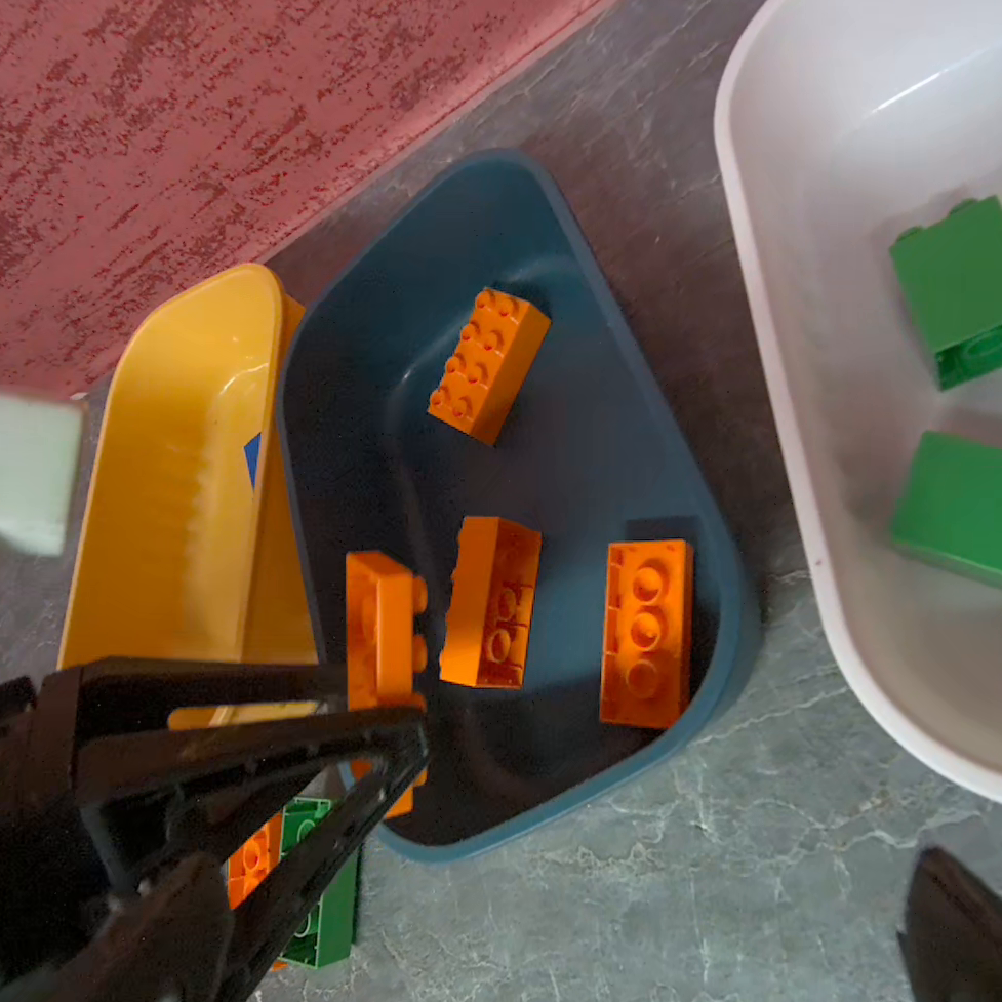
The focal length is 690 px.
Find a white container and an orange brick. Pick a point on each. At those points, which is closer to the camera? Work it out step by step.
White container: pixel (973, 42), depth ≈ 24.3 cm
Orange brick: pixel (502, 336), depth ≈ 31.8 cm
Compare the depths: 24.3 < 31.8
Answer: white container
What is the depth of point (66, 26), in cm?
36.1
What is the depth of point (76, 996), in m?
0.070
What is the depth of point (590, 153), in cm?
34.7
